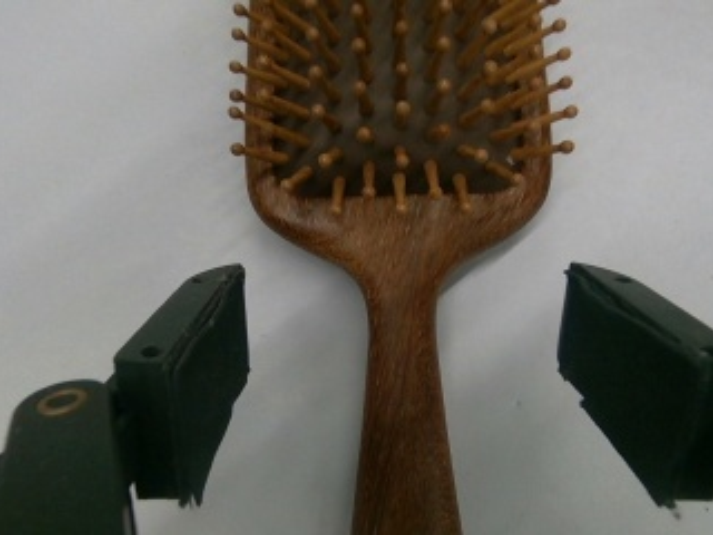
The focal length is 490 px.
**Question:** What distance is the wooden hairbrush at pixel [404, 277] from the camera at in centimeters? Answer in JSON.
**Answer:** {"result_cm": 12.5}

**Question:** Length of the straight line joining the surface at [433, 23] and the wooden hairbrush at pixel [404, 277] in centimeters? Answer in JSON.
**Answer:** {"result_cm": 6.4}

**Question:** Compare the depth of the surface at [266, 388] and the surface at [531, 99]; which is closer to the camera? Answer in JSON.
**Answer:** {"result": "surface at [531, 99]"}

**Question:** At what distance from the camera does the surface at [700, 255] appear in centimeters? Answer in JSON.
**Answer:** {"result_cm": 13.8}

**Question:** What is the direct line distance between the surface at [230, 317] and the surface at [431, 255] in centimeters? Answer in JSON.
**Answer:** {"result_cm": 5.9}

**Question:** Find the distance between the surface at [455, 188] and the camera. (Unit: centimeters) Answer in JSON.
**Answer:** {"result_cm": 12.8}

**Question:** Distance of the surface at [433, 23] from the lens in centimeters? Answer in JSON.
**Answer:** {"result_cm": 12.0}

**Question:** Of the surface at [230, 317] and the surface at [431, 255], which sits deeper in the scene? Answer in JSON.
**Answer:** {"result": "surface at [431, 255]"}

